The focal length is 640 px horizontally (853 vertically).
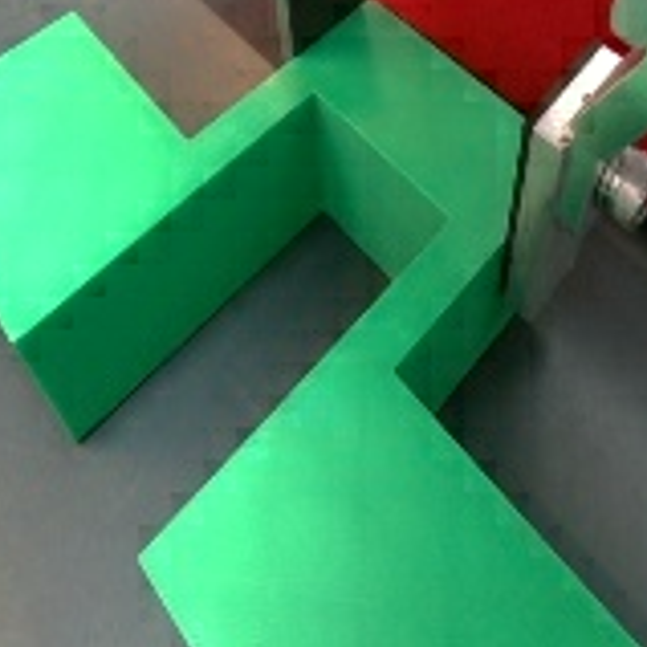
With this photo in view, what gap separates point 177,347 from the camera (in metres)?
0.160

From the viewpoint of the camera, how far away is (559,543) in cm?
12.9

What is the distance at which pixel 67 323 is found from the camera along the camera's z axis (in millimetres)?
142

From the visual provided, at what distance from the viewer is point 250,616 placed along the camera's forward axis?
0.105 meters

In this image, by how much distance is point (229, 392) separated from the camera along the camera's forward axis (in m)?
0.152

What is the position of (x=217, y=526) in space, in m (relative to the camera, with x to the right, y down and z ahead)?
(-0.018, 0.026, 0.112)

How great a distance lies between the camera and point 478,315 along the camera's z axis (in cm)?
14.2

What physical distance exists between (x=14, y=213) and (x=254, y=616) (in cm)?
9.3

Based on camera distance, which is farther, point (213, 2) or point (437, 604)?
point (213, 2)

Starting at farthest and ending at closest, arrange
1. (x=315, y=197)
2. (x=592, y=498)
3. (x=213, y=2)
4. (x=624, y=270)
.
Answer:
(x=213, y=2) > (x=315, y=197) > (x=624, y=270) > (x=592, y=498)

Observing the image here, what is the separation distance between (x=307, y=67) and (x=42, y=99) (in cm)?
6.8

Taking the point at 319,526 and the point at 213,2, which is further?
the point at 213,2

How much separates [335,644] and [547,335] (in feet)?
0.262

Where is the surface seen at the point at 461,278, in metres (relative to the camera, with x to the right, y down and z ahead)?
(0.029, -0.007, 0.132)

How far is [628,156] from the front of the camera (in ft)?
0.364

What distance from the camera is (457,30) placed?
180 mm

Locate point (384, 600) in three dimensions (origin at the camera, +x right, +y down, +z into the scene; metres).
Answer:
(0.010, 0.034, 0.105)

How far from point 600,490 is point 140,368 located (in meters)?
0.107

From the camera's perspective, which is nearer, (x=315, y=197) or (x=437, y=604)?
(x=437, y=604)

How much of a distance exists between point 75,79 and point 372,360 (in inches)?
4.03

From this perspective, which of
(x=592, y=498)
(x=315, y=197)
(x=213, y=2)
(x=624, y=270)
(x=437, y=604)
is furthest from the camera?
(x=213, y=2)

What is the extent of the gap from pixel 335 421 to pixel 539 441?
1.98 inches

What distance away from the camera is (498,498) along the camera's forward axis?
0.363 feet
